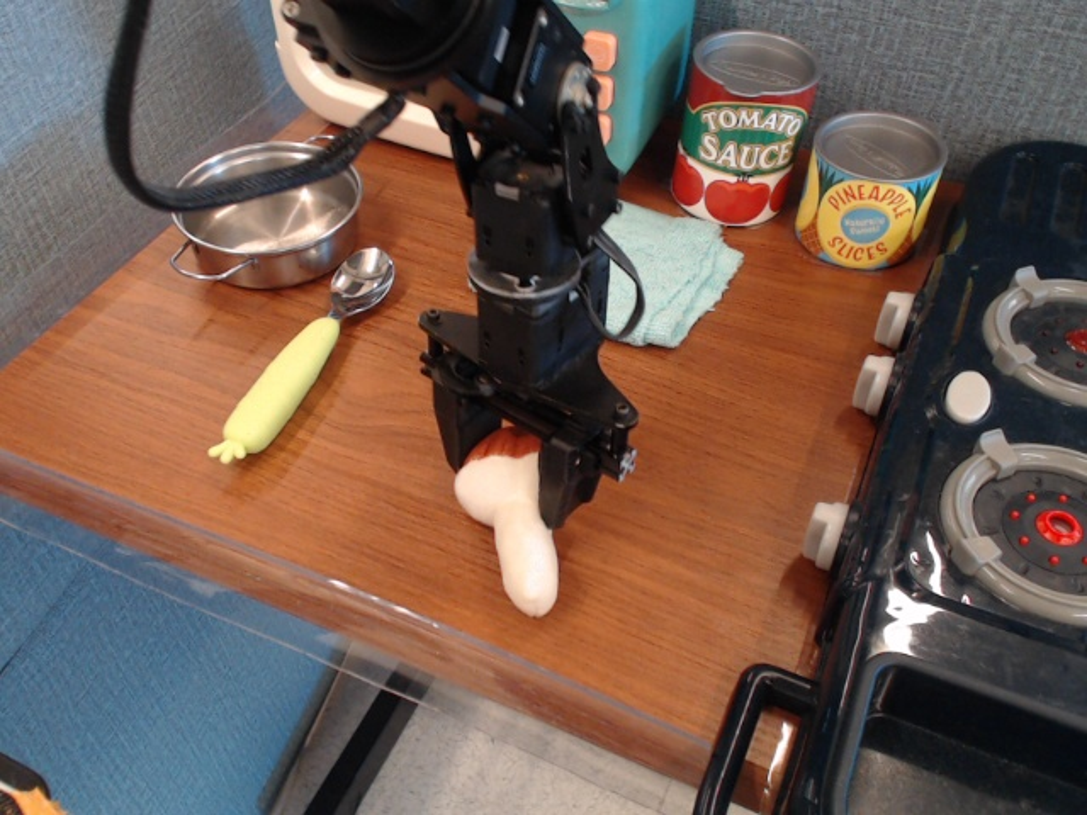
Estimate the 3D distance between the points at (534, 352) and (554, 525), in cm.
7.8
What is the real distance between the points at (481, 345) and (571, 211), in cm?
7.2
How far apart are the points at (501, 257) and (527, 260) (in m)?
0.010
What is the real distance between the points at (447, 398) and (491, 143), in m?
0.105
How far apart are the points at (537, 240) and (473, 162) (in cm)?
3.6
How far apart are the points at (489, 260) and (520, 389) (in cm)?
5.2
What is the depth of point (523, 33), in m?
0.285
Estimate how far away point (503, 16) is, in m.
0.275
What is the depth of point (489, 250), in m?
0.351
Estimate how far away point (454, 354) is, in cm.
41.1
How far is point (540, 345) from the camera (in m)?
0.368
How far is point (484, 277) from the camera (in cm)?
35.2
